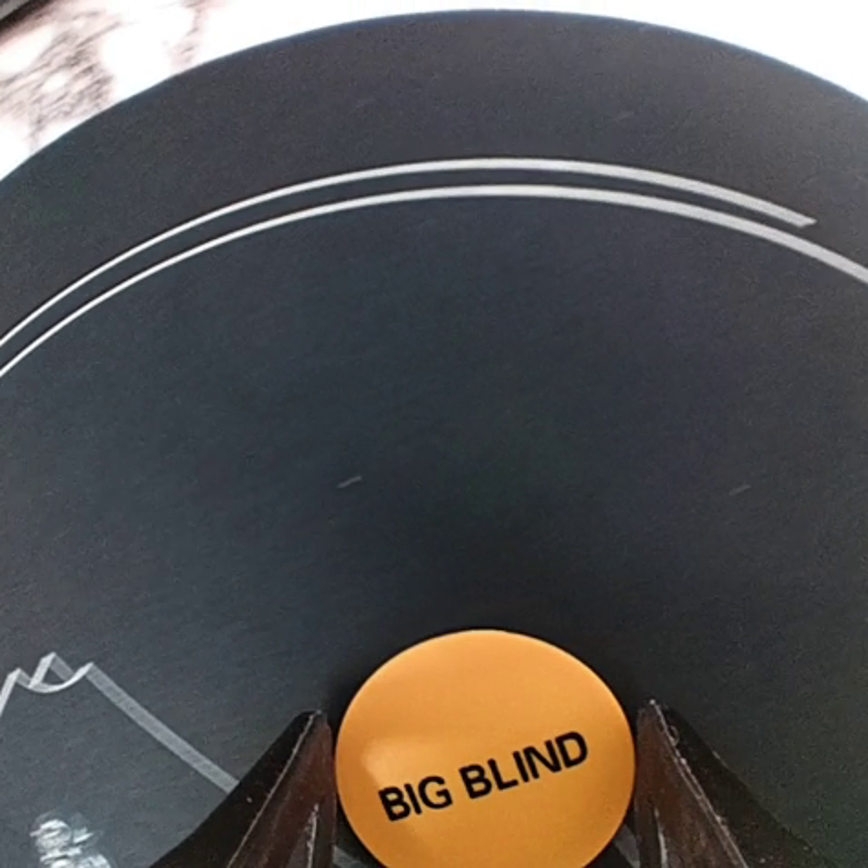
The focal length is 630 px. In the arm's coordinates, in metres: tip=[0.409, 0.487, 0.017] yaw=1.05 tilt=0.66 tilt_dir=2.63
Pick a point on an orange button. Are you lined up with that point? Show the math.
Orange button: pixel (485, 748)
Spot straight below the gripper: (487, 743)
Error right in the image ≈ 0.000 m
Error up in the image ≈ 0.001 m
Image right, in the arm's axes = (cos(yaw), sin(yaw)) = (cos(1.05), sin(1.05)) = (0.498, 0.867)
Image up, in the arm's axes = (-sin(yaw), cos(yaw)) = (-0.867, 0.498)
Move = error right × image right + error up × image up = 0.000 × (0.498, 0.867) + 0.001 × (-0.867, 0.498) = (-0.001, 0.000) m
Goal = tip + move = (0.409, 0.487) + (-0.001, 0.000) = (0.408, 0.487) m
Length of the move = √((-0.001)² + 0.000²) = 0.001 m
Lined up (within 0.02 m)? 0.001 < 0.02, so yes
